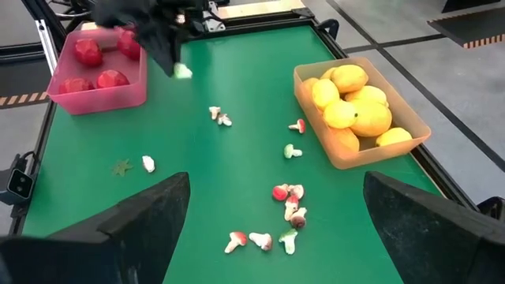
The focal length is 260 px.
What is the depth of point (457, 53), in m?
2.321
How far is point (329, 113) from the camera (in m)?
0.483
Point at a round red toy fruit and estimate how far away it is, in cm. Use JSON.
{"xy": [111, 78], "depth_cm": 56.7}
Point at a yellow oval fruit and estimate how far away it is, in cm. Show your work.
Location: (349, 77)
Opposite edges: (336, 86), (362, 69)
Size in the image = √((362 − 336)² + (86 − 69)²) = 31 px
Actual size ≈ 6.4 cm
Distance from the camera = focal length × actual size ÷ size in the image = 260 × 6.4 ÷ 31 = 53.7 cm
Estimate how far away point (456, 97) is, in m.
1.952
